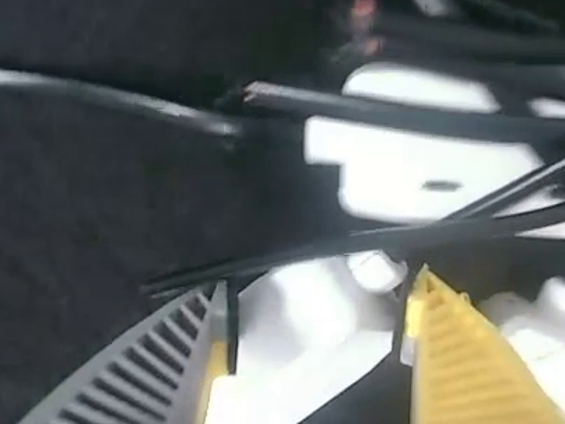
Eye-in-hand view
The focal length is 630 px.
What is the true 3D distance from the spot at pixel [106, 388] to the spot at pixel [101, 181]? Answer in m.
0.047 m.
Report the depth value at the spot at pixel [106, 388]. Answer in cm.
9.4 cm.
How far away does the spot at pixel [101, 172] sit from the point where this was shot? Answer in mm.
126 mm.
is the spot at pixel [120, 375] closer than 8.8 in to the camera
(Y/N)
Y.
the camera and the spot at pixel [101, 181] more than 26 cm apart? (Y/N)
N.
